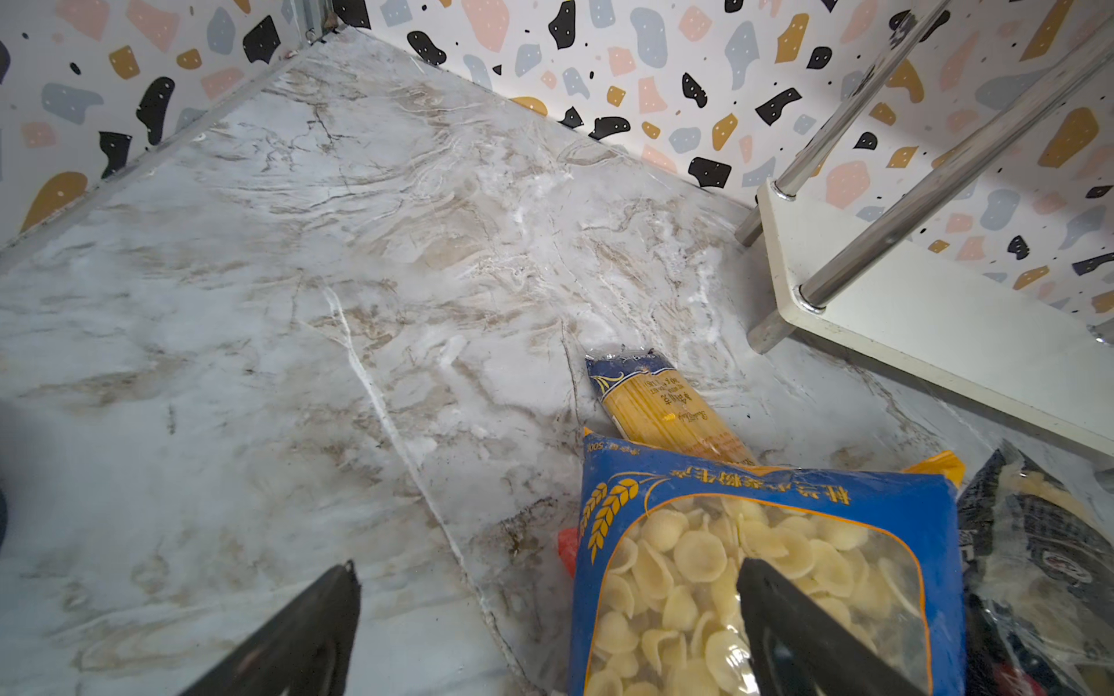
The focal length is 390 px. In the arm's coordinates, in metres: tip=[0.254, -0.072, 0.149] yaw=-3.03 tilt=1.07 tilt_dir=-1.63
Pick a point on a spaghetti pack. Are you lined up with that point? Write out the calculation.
Spaghetti pack: at (662, 404)
Where the gripper would land if lowered straight down: (465, 623)
Offset right in the image ≈ 0.114 m
Offset up in the image ≈ 0.116 m
Image right, in the arm's axes = (cos(yaw), sin(yaw)) = (cos(-3.03), sin(-3.03)) = (-0.994, -0.111)
Image up, in the arm's axes = (-sin(yaw), cos(yaw)) = (0.111, -0.994)
Move = offset right × image right + offset up × image up = 0.114 × (-0.994, -0.111) + 0.116 × (0.111, -0.994) = (-0.100, -0.128) m
Target = tip + move = (0.254, -0.072) + (-0.100, -0.128) = (0.154, -0.200) m
Length of the move = √((-0.100)² + (-0.128)²) = 0.162 m
Lined up (within 0.02 m)? 0.162 ≥ 0.02, so no
